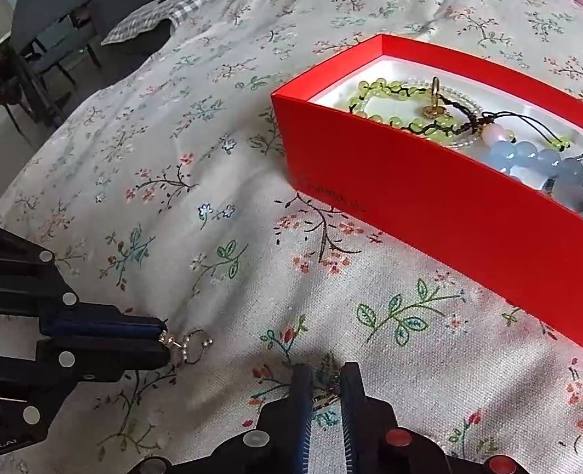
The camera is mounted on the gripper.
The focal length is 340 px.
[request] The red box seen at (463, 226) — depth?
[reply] 109 mm
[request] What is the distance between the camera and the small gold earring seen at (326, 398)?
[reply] 112 mm
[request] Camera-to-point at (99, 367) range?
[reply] 114 mm
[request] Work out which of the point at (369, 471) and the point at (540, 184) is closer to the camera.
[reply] the point at (369, 471)
